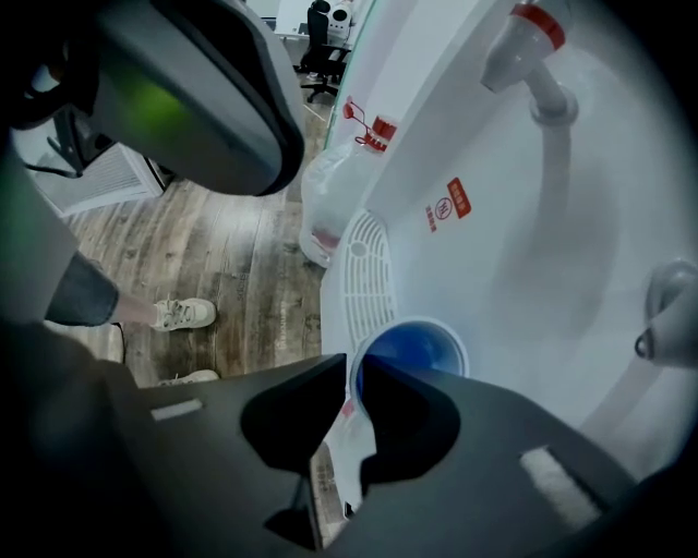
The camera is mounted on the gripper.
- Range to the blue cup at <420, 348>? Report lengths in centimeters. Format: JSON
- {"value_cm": 12.1}
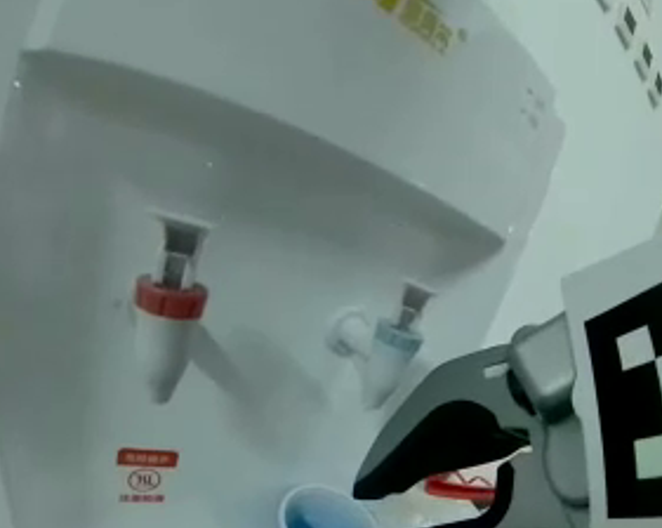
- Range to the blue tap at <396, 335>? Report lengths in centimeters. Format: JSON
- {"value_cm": 16.3}
